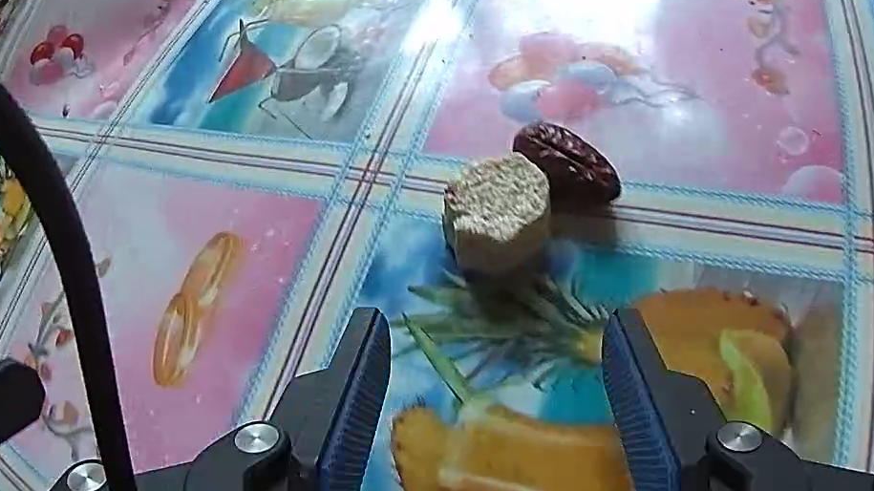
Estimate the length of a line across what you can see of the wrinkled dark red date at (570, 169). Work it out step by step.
Real span ≈ 2.8 cm
Edges: (536, 122), (598, 206)
Span in the image = √((598 - 536)² + (206 - 122)²) = 104 px
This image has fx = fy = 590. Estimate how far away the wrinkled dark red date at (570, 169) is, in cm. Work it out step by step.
Distance = focal length · real span / span in the image = 590 · 2.8 / 104 = 15.9 cm
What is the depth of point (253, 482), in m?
0.07
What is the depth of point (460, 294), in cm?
15.2
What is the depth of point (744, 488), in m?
0.07
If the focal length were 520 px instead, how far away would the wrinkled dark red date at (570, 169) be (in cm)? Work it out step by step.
Distance = focal length · real span / span in the image = 520 · 2.8 / 104 = 14.0 cm
